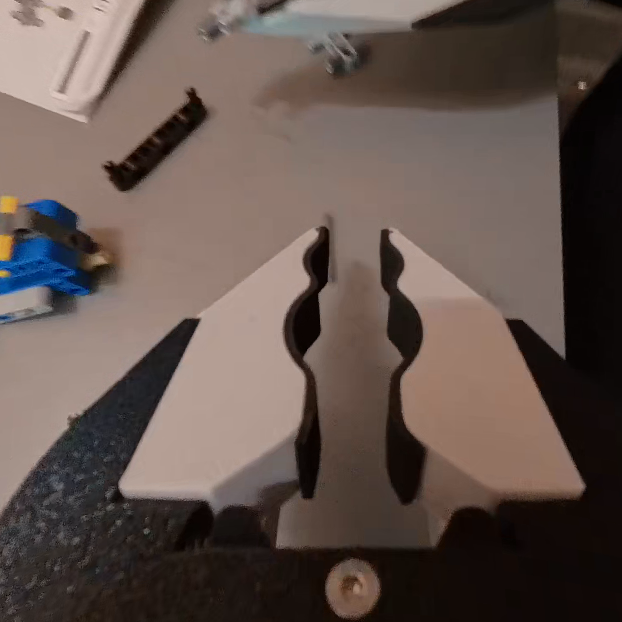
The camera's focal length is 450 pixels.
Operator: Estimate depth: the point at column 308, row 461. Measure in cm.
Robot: 7.5 centimetres.
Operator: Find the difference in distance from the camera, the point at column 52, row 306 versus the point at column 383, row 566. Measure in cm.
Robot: 13.7 centimetres.
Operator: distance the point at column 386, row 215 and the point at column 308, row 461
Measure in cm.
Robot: 14.7 centimetres.
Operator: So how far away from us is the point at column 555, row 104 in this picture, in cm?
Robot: 21.2 centimetres.
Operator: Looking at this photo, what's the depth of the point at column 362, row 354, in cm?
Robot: 18.5 centimetres.
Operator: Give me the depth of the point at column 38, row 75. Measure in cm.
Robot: 21.2 centimetres.
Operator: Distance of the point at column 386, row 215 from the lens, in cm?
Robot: 20.0 centimetres.
